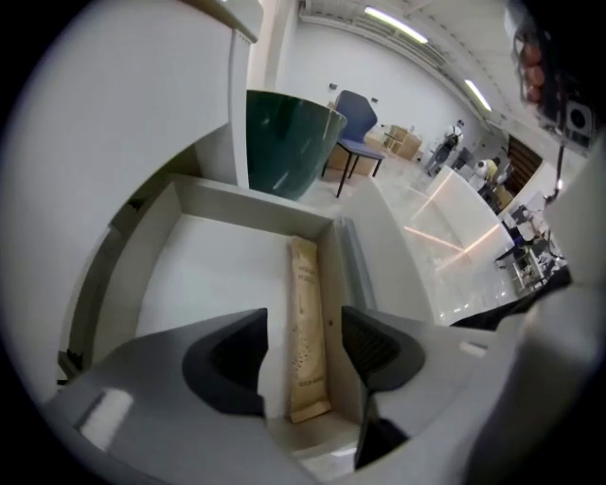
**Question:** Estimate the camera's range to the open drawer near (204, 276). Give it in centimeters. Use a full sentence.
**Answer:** Relative to the camera, the open drawer near (204, 276) sits at a depth of 14.6 cm.

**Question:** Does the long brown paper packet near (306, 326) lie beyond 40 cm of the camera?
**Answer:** no

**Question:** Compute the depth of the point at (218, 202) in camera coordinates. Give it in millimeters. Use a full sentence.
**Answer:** From where the picture was taken, the point at (218, 202) is about 165 mm away.

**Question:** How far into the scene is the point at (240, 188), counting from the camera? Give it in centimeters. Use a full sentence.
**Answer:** The camera is separated from the point at (240, 188) by 16.3 cm.

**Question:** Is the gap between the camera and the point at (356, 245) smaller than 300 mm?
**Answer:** yes

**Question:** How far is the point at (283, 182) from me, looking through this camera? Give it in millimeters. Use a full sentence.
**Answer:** From the viewpoint of this photo, the point at (283, 182) is 494 mm away.

